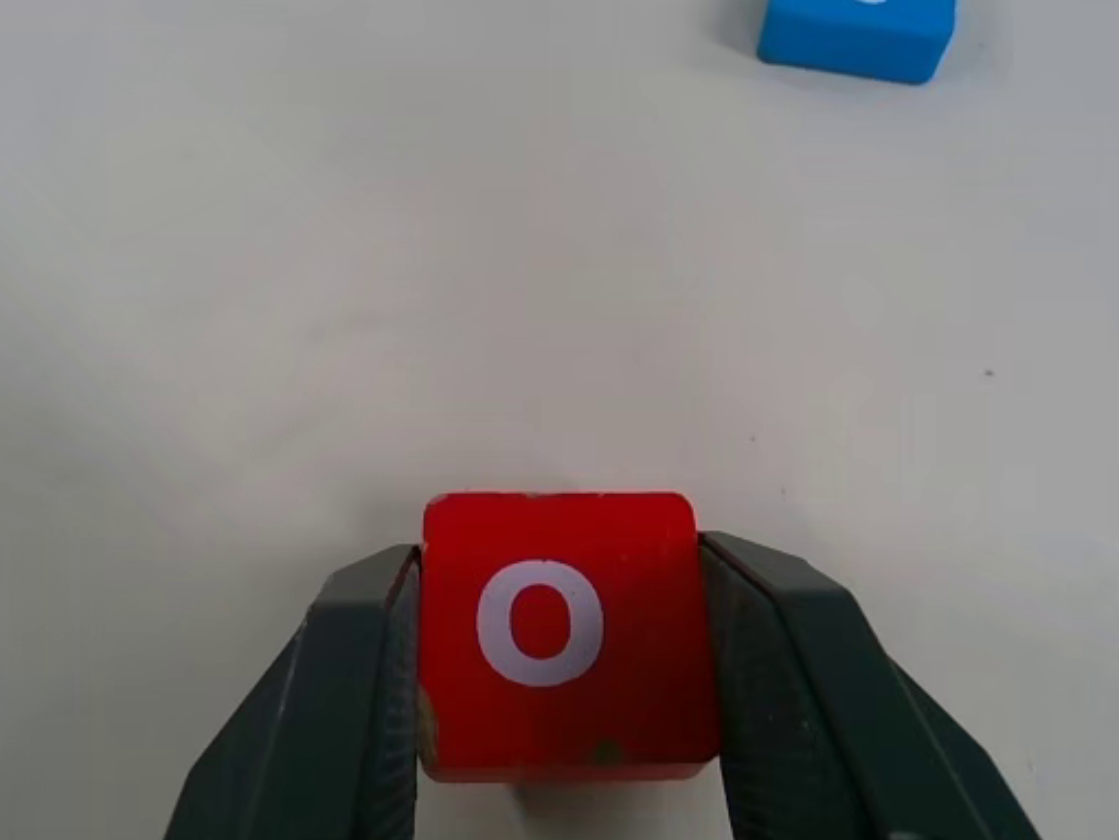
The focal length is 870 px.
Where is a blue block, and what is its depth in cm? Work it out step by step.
Location: (856, 25)
Edges: (764, 29), (953, 29)
Size in the image = 953 − 764 = 189 px
Actual size ≈ 2.9 cm
Distance = focal length × actual size ÷ size in the image = 870 × 2.9 ÷ 189 = 13.3 cm
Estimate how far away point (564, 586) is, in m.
0.095
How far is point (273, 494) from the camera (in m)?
0.123
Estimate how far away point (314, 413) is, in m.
0.128
